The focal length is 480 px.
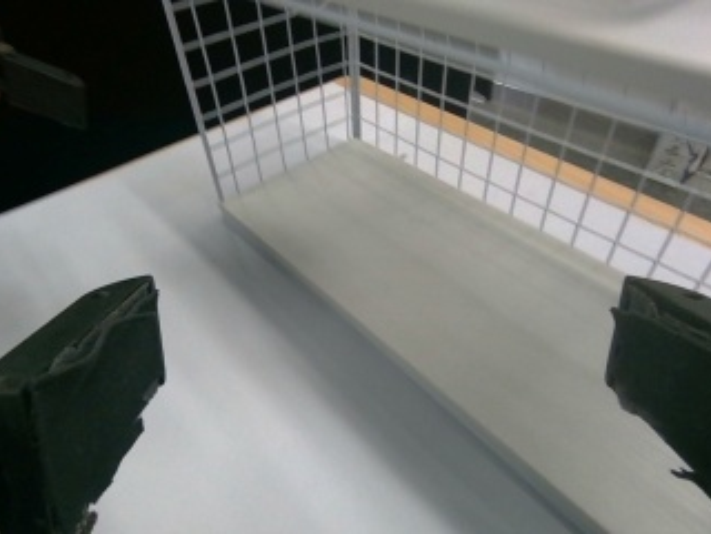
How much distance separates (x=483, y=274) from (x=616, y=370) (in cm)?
24.2

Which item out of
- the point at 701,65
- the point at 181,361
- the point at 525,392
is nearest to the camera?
the point at 701,65

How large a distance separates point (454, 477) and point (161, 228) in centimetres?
30.3

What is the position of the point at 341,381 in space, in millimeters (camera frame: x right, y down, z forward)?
(-9, 69, 291)

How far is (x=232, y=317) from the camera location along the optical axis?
33.2cm

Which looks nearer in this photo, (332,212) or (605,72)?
(605,72)

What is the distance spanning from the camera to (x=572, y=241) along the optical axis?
1.110ft

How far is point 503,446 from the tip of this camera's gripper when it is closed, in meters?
0.17

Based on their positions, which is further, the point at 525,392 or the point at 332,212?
the point at 332,212

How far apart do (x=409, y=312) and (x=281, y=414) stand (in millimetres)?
100

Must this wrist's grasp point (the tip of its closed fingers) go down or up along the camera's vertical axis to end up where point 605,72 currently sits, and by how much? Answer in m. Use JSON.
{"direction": "up", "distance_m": 0.054}

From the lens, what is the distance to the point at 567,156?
159.6 centimetres

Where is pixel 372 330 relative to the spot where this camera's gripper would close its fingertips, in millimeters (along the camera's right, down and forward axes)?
(5, 32, 185)

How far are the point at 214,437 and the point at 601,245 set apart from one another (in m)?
0.29

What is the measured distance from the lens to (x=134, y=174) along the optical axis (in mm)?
470

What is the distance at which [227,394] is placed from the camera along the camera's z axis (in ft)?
0.94

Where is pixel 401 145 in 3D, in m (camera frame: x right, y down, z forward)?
(0.044, -0.119, 0.474)

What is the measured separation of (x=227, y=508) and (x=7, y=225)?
1.127 ft

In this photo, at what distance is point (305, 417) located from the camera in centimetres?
27.5

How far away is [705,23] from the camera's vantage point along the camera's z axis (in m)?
0.12

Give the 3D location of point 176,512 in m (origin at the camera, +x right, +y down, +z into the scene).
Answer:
(-0.091, 0.124, 0.241)

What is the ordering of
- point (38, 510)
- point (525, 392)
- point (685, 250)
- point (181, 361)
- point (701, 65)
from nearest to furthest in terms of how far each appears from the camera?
point (38, 510) < point (701, 65) < point (525, 392) < point (181, 361) < point (685, 250)

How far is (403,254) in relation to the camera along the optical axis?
0.34 metres

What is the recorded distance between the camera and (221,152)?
0.49 metres

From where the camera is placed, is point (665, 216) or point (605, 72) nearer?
point (605, 72)

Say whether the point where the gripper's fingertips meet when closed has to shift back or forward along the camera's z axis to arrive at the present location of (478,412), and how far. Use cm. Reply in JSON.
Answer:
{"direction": "forward", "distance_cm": 14.2}

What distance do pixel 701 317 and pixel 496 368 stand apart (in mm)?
207
